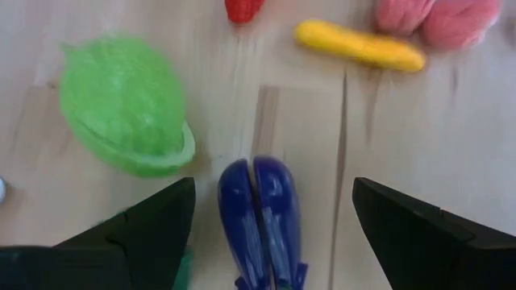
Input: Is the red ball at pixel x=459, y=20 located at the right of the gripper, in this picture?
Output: yes
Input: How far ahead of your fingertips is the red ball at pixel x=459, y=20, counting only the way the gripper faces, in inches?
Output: Approx. 1.4 in.
